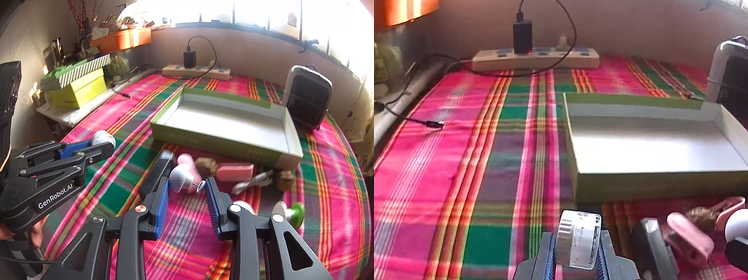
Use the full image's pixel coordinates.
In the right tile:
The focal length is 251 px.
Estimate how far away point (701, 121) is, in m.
0.34
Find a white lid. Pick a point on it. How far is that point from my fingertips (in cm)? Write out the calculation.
Where the fingertips would meet: pixel (573, 240), depth ≈ 13.1 cm
White lid: pixel (579, 239), depth ≈ 10.4 cm
Ahead = object depth - fingertip depth = 10.4 - 13.1 = -2.7 cm
Right of the fingertips ≈ 0.2 cm
Down from the fingertips ≈ -0.7 cm
Distance = sqrt(ahead^2 + right^2 + down^2) = sqrt((-2.7)^2 + 0.2^2 + (-0.7)^2) = 2.8 cm
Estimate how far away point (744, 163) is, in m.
0.28
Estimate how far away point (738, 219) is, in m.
0.12
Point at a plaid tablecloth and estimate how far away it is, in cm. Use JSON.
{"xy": [477, 183], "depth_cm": 22.6}
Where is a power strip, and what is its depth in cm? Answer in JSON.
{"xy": [536, 58], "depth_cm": 44.2}
